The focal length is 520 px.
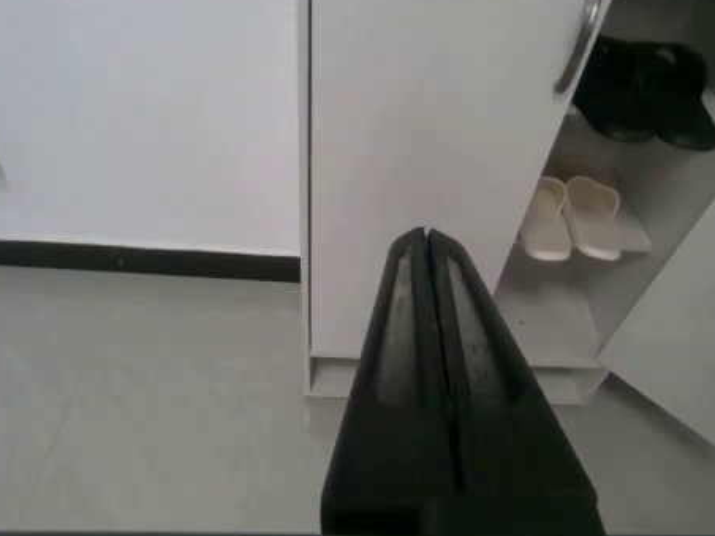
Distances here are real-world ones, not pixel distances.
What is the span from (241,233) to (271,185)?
0.12m

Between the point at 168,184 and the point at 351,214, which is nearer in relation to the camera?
the point at 351,214

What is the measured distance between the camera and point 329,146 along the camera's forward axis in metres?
0.48

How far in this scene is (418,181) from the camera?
1.691ft

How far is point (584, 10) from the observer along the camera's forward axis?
0.39 meters

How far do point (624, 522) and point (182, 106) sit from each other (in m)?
0.90

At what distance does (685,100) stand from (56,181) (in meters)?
0.90

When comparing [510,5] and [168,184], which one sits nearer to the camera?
[510,5]

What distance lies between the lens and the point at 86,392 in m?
0.85

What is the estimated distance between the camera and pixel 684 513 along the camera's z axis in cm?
79.2

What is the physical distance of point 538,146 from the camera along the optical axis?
0.48 m

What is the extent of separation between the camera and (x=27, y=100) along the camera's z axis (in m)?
0.76

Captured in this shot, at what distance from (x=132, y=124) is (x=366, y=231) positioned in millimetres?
437

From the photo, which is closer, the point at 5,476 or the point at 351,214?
the point at 351,214

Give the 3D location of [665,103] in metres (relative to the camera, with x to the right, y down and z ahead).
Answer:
(0.321, -0.172, 0.526)

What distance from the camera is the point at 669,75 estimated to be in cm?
55.6

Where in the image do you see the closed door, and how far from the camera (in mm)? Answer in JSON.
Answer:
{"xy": [432, 136], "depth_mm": 476}

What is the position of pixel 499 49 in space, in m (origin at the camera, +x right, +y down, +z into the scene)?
(0.115, -0.177, 0.416)
